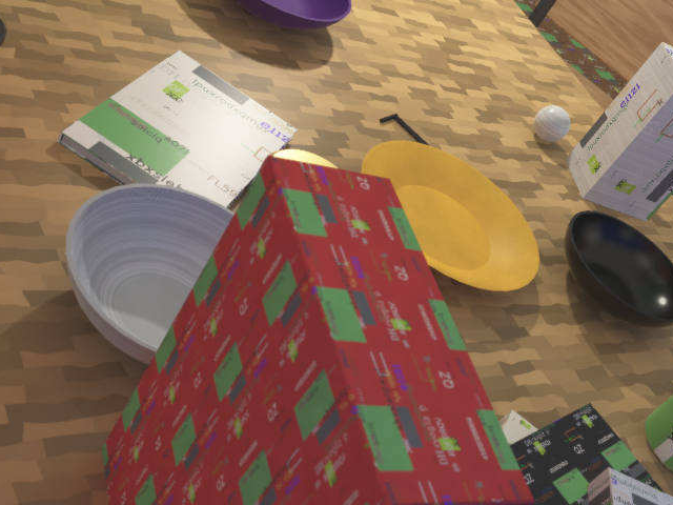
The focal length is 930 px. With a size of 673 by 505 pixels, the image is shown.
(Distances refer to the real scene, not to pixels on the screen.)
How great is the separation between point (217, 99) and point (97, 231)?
0.746 feet

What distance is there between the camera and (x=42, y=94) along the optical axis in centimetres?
68.3

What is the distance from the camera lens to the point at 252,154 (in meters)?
0.737

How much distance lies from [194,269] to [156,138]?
129mm

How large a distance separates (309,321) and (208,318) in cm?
8.7

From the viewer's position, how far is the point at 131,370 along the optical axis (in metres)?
0.548

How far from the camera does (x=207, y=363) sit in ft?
1.306

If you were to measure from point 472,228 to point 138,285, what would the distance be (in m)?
0.344

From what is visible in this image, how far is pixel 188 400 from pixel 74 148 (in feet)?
1.000

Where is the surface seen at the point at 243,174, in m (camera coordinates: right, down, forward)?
(-0.071, -0.060, 0.714)

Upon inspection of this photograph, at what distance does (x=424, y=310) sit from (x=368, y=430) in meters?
0.070

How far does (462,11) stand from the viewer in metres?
1.187

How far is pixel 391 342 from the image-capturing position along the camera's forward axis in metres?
0.328

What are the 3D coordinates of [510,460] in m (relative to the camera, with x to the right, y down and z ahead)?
(0.059, 0.071, 0.315)

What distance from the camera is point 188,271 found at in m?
0.616

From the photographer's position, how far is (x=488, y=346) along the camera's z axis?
726 mm

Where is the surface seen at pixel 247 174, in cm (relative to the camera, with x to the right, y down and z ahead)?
(-6.8, -6.0, 71.6)

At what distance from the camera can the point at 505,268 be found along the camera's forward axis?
0.794 m
